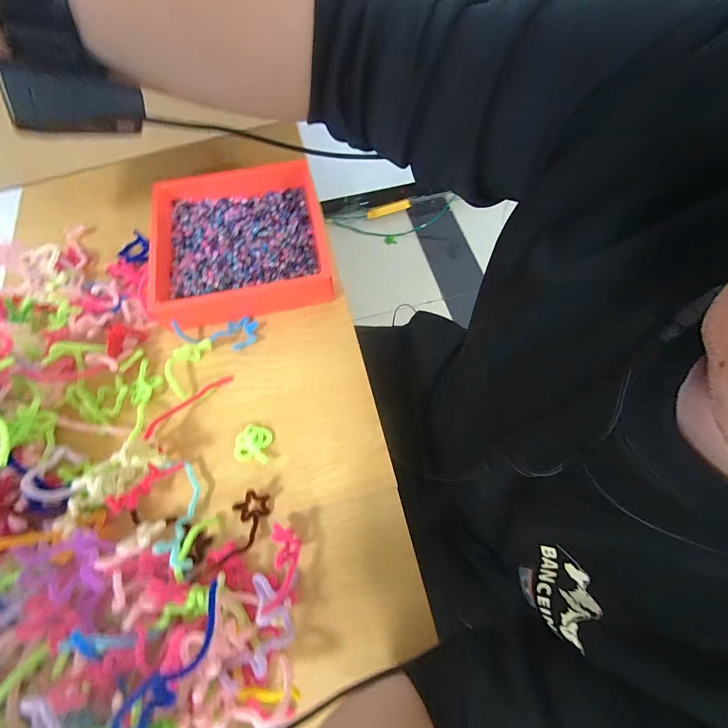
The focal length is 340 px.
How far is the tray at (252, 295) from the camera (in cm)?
49.6
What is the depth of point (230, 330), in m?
0.439
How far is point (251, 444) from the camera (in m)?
0.404
